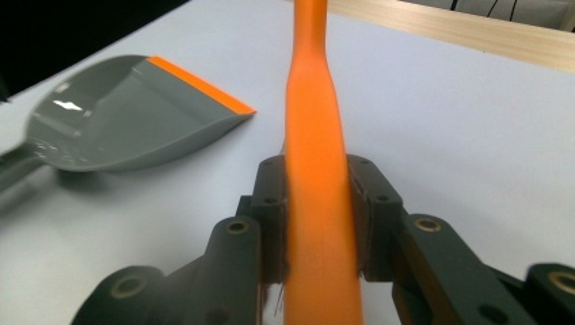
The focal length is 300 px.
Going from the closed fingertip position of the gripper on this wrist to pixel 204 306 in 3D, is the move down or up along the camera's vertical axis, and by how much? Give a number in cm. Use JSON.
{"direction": "down", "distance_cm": 1.7}

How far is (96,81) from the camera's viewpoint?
308mm

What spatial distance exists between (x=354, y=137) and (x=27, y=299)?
246 millimetres

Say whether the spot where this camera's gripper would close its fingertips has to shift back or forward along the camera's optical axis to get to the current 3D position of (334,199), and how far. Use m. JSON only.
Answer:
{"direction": "back", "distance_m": 0.026}

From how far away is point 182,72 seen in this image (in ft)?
1.042

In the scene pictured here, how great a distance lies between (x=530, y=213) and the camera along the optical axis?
0.171 m

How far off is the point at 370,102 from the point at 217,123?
12.8cm

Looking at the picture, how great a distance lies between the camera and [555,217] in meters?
0.167

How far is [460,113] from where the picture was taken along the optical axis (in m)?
0.226

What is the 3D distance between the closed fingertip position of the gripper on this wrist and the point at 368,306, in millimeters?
87

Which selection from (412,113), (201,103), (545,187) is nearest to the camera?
(545,187)

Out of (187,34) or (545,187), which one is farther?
(187,34)

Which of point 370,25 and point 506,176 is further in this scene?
point 370,25

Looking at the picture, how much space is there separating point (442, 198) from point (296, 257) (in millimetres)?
142

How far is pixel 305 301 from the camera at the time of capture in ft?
0.232

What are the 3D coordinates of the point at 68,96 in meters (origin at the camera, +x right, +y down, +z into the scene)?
(-0.212, -0.063, 0.283)

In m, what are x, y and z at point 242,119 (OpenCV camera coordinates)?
(-0.039, -0.036, 0.253)

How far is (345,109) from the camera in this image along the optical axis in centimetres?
25.0

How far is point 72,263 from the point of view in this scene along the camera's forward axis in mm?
198

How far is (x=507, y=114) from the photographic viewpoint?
219mm

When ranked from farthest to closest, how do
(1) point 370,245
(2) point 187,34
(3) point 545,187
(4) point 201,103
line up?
(2) point 187,34
(4) point 201,103
(3) point 545,187
(1) point 370,245

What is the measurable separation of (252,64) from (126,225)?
19.8cm

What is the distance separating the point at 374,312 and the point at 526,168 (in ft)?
0.450

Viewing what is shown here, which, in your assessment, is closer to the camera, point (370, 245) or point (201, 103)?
point (370, 245)

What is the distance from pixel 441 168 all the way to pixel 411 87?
0.088m

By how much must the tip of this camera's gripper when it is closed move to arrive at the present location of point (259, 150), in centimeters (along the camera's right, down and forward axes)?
(-3.1, -1.5, 12.2)

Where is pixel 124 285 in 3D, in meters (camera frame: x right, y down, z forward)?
(-0.033, 0.025, 0.059)
